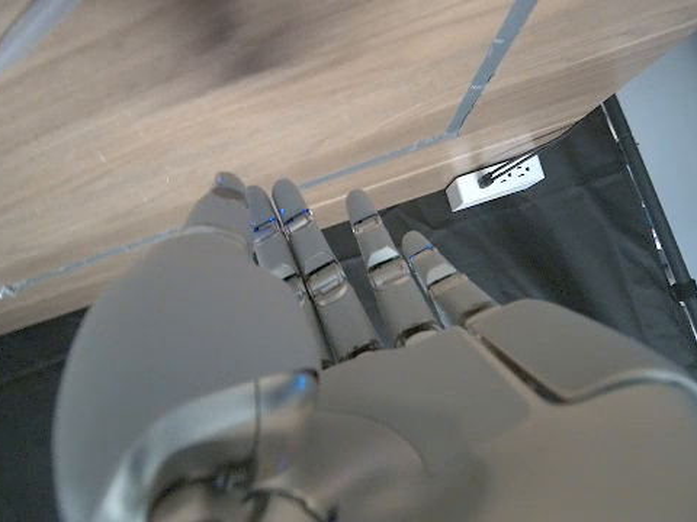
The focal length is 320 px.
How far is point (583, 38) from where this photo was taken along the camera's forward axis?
275mm

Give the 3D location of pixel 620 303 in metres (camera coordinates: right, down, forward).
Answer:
(0.468, 0.069, 0.601)

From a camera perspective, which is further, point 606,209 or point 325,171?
point 606,209

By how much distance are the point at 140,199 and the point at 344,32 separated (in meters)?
0.229

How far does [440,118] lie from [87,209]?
0.340m

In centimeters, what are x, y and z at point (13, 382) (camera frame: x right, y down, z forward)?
(-77.9, 25.9, 68.2)

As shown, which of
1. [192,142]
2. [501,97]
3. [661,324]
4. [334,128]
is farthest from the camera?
[661,324]

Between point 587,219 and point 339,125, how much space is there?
1.775ft

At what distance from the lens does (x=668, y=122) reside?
115.3cm

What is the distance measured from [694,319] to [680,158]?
86.1 centimetres

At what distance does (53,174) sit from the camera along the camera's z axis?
0.212 meters

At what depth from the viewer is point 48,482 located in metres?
0.670

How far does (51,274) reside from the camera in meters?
0.405

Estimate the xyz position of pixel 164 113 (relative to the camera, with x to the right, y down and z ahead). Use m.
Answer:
(-0.114, -0.084, 0.193)

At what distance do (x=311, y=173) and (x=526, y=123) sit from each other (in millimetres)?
280

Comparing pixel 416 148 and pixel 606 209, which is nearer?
pixel 416 148

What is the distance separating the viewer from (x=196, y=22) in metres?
0.146

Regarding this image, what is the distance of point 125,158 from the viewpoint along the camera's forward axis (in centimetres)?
22.2

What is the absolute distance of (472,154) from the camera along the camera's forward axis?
0.488 metres

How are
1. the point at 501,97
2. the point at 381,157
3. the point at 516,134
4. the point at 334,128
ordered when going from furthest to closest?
the point at 516,134, the point at 381,157, the point at 501,97, the point at 334,128

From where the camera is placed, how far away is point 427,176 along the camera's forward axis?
1.702 ft

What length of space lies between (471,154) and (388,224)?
0.203 meters

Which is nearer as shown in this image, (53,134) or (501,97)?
(53,134)
